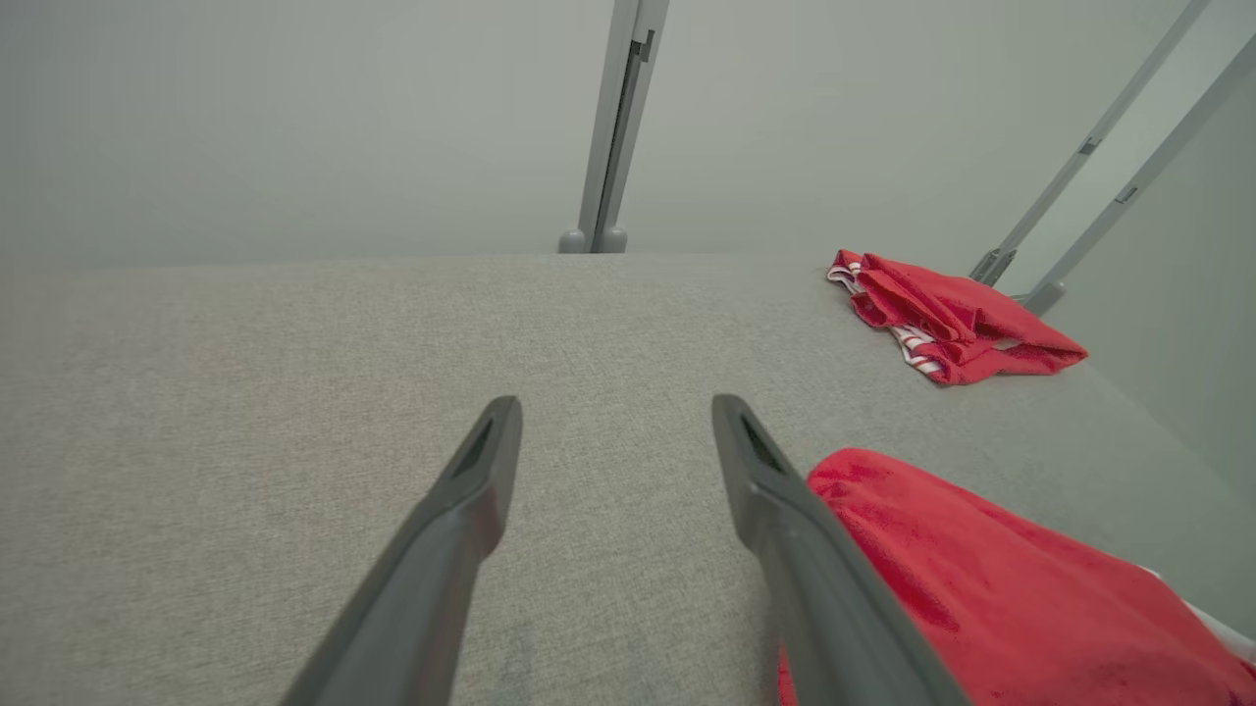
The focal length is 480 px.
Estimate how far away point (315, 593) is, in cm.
18.8
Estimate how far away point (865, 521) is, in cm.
20.7
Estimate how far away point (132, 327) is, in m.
0.274
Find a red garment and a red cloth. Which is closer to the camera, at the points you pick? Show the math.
Red garment: pixel (969, 336), depth ≈ 39.3 cm
Red cloth: pixel (1053, 624), depth ≈ 18.2 cm
Depths: 18.2 < 39.3
Closer to the camera: red cloth
